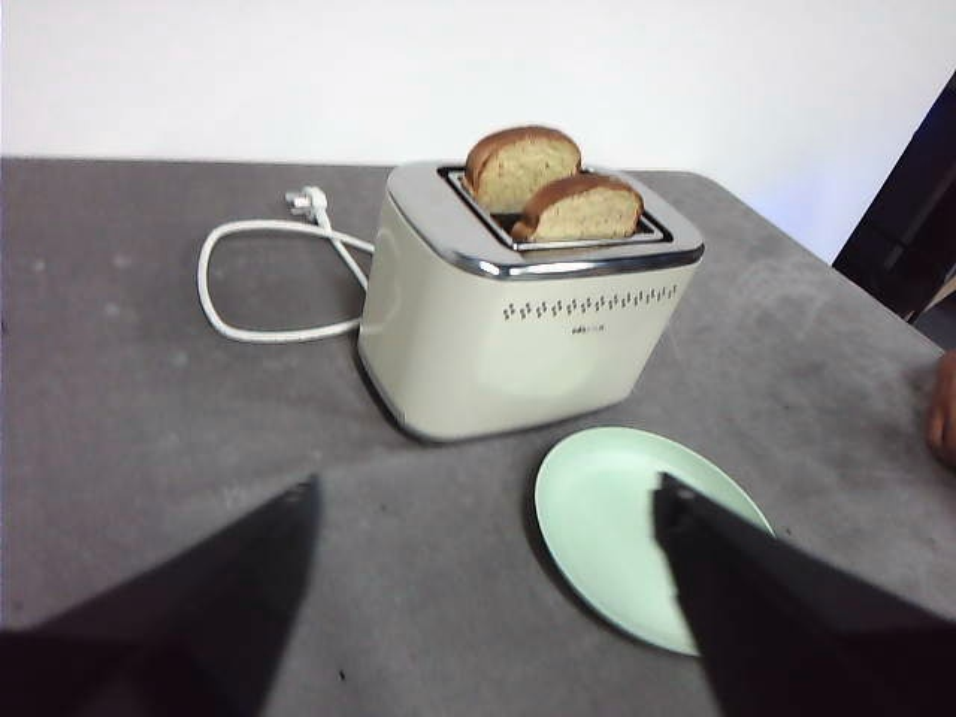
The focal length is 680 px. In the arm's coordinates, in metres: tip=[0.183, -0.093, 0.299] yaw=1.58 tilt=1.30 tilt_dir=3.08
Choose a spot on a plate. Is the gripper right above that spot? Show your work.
Plate: pixel (599, 478)
Going straight down, the gripper lands: below the image
Error right in the image ~ 0.164 m
Error up in the image ~ 0.296 m
Image right, in the arm's axes = (cos(yaw), sin(yaw)) = (cos(1.58), sin(1.58)) = (-0.009, 1.000)
Image up, in the arm's axes = (-sin(yaw), cos(yaw)) = (-1.000, -0.009)
Move = error right * image right + error up * image up = 0.164 * (-0.009, 1.000) + 0.296 * (-1.000, -0.009) = (-0.297, 0.161) m
Goal = tip + move = (0.183, -0.093) + (-0.297, 0.161) = (-0.114, 0.068) m
Length of the move = sqrt((-0.297)**2 + 0.161**2) = 0.338 m
Lined up (within 0.02 m)? 0.338 >= 0.02, so no
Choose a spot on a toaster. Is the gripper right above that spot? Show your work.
Toaster: pixel (493, 335)
Going straight down, the gripper lands: below the image
Error right in the image ~ 0.044 m
Error up in the image ~ 0.292 m
Image right, in the arm's axes = (cos(yaw), sin(yaw)) = (cos(1.58), sin(1.58)) = (-0.009, 1.000)
Image up, in the arm's axes = (-sin(yaw), cos(yaw)) = (-1.000, -0.009)
Move = error right * image right + error up * image up = 0.044 * (-0.009, 1.000) + 0.292 * (-1.000, -0.009) = (-0.292, 0.041) m
Goal = tip + move = (0.183, -0.093) + (-0.292, 0.041) = (-0.109, -0.052) m
Length of the move = sqrt((-0.292)**2 + 0.041**2) = 0.295 m
Lined up (within 0.02 m)? 0.295 >= 0.02, so no
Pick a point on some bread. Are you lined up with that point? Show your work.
Bread: pixel (513, 163)
Going straight down, the gripper lands: below the image
Error right in the image ~ 0.040 m
Error up in the image ~ 0.405 m
Image right, in the arm's axes = (cos(yaw), sin(yaw)) = (cos(1.58), sin(1.58)) = (-0.009, 1.000)
Image up, in the arm's axes = (-sin(yaw), cos(yaw)) = (-1.000, -0.009)
Move = error right * image right + error up * image up = 0.040 * (-0.009, 1.000) + 0.405 * (-1.000, -0.009) = (-0.405, 0.036) m
Goal = tip + move = (0.183, -0.093) + (-0.405, 0.036) = (-0.222, -0.057) m
Length of the move = sqrt((-0.405)**2 + 0.036**2) = 0.407 m
Lined up (within 0.02 m)? 0.407 >= 0.02, so no
